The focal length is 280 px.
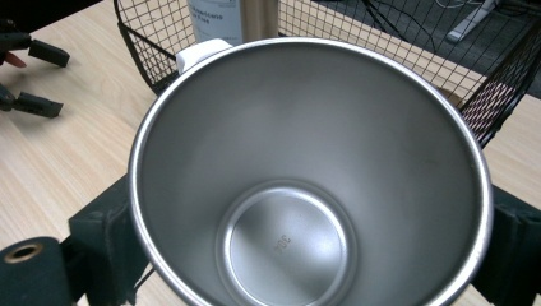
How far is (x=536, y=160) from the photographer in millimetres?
322

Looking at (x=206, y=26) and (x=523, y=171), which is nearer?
(x=206, y=26)

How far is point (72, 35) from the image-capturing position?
1.409ft

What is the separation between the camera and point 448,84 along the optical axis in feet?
1.263

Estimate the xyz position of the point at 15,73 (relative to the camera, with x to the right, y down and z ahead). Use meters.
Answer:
(-0.352, -0.110, 0.382)

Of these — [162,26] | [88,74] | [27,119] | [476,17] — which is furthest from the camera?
[476,17]

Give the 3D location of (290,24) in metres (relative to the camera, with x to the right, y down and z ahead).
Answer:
(0.033, -0.210, 0.455)

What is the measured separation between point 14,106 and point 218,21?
25.3cm

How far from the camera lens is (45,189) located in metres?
0.288

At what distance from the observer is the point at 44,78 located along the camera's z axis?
0.377 metres

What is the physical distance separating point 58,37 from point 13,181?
254mm

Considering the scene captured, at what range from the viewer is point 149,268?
0.245 metres

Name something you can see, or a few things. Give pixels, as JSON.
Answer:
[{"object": "basket", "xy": [147, 43]}]

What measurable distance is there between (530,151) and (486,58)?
4.697ft

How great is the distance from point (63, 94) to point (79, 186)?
0.151 m

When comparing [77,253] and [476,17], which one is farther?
[476,17]

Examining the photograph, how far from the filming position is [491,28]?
1.550 meters

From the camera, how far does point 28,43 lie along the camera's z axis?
355mm
